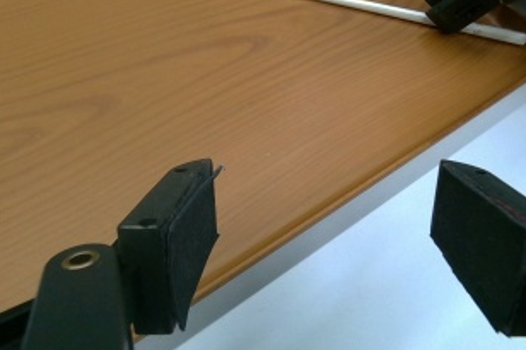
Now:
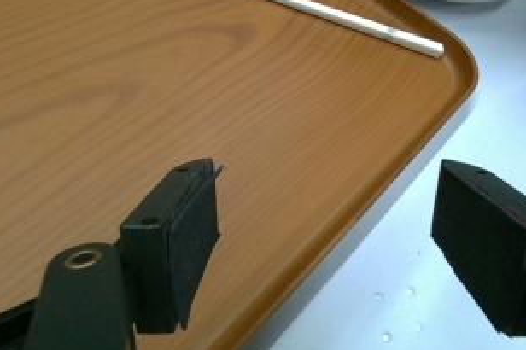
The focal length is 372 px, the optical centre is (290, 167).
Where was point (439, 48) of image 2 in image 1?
[524, 37]
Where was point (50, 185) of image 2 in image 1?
[202, 95]
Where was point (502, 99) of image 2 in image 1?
out of view
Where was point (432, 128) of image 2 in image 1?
[505, 91]
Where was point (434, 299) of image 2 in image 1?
hidden
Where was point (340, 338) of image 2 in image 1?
[407, 232]
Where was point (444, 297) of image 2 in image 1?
hidden
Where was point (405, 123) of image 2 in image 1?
[480, 89]
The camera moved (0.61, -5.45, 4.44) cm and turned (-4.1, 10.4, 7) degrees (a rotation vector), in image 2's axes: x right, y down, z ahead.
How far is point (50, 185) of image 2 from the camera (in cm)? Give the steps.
In image 1: (202, 95)
Lens distortion: small
Corrected for the turn = (202, 95) rotated by (4.1, -10.4, -7) degrees = (114, 78)
Parallax in y = 78 - 185 = -107 px
Pixels from centre = 78 - 167 = -89 px
Depth = (focal length × move down - pixels from centre × move ahead) / parallax = (372 × (-5.45) - (-89) × 4.44) / (-107) = (-2027.4 - (-395.16)) / (-107) = -1632.24 / (-107) = 15.3 cm
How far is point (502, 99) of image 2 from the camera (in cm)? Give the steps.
In image 1: out of view, so can't triangulate
Estimated depth ≈ 23.0 cm
